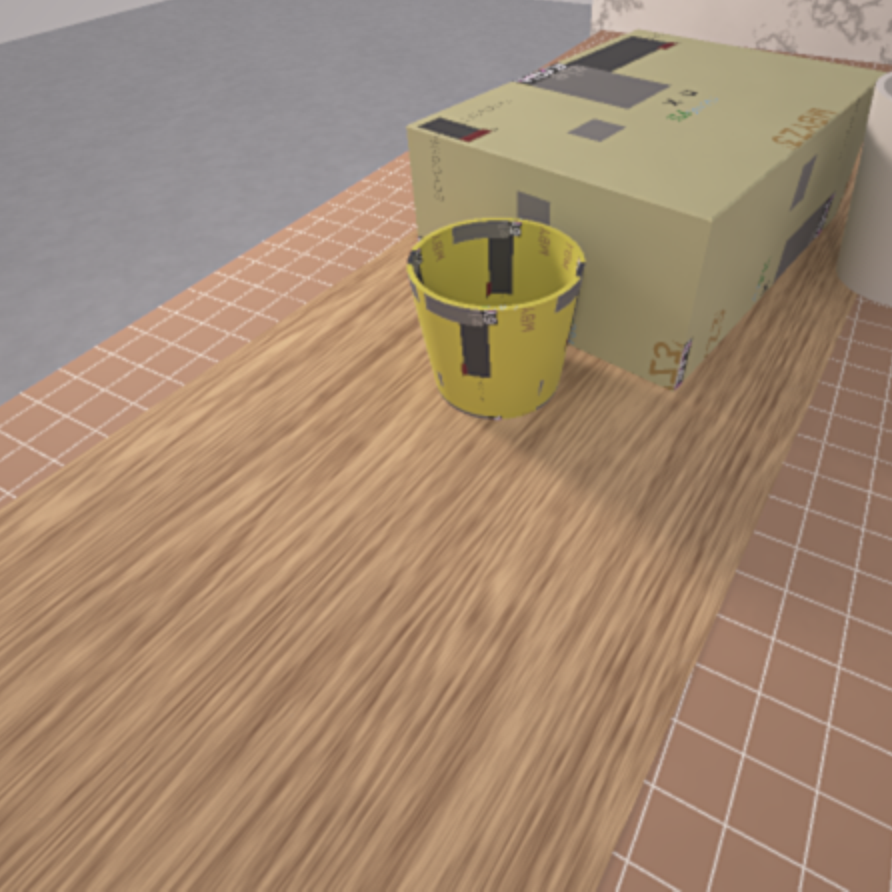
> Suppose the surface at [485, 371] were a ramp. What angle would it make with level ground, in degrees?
83
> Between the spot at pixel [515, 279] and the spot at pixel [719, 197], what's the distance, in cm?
8.8
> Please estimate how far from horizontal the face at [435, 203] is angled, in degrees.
90
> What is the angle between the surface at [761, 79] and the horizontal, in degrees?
0
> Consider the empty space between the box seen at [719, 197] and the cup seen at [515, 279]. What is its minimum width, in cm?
0.4
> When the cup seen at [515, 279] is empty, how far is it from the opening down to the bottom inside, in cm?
5.2
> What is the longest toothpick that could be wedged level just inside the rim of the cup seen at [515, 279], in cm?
6.1
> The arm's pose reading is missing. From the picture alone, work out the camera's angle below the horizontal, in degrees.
46
